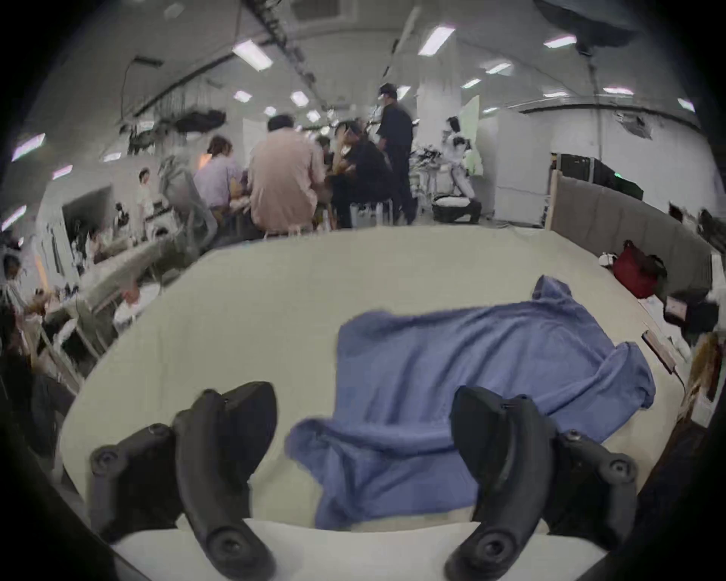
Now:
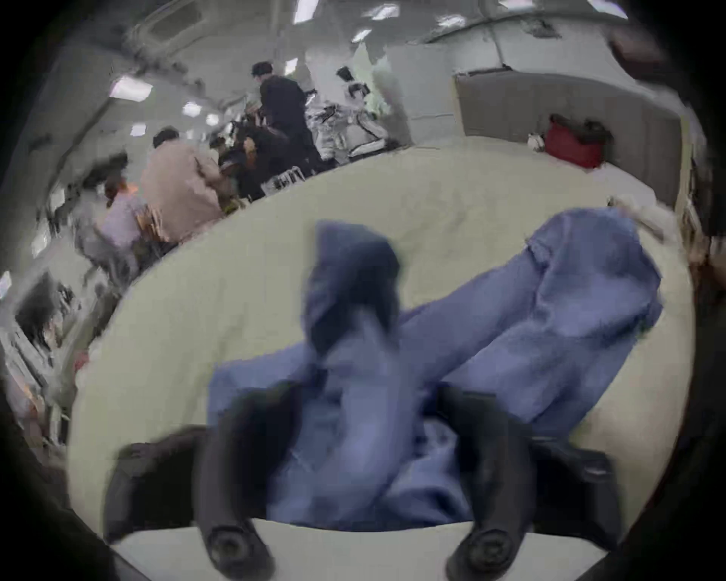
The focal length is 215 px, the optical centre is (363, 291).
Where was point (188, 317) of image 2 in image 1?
[328, 330]
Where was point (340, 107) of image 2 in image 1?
[441, 155]
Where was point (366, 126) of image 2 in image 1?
[457, 180]
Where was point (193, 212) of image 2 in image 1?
[291, 208]
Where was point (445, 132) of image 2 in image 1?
[527, 212]
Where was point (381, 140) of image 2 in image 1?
[466, 198]
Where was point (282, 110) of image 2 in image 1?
[392, 141]
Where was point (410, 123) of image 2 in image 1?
[497, 190]
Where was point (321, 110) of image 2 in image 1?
[423, 151]
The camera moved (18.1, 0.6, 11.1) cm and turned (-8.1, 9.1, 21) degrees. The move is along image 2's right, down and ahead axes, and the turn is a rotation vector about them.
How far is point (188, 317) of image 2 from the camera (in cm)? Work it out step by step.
Same point in image 1: (328, 330)
Lens distortion: too large to triangulate
Estimated depth ≈ 27.6 cm
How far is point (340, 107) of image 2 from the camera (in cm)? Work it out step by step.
Same point in image 1: (441, 155)
Lens distortion: too large to triangulate
Estimated depth ≈ 202.9 cm
